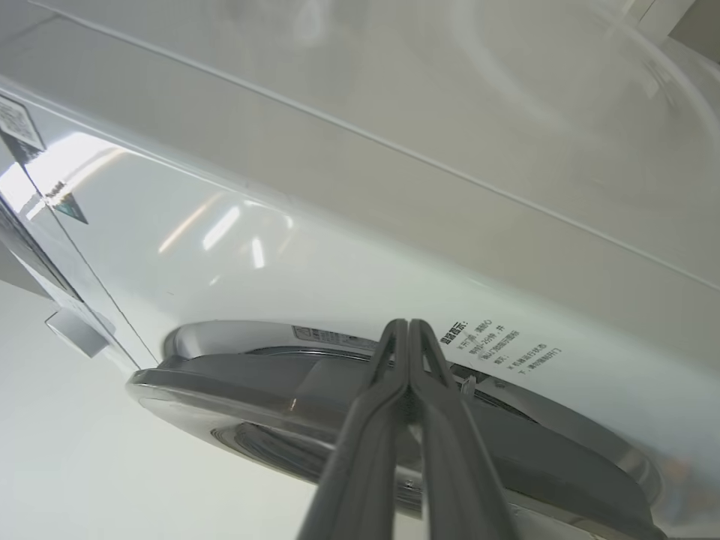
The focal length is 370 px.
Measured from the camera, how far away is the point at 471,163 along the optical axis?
179 millimetres

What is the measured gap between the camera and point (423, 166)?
0.171 m

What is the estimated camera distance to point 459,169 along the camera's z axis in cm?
17.4

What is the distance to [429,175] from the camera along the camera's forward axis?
16.9cm

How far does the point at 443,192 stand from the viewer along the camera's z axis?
0.542 ft
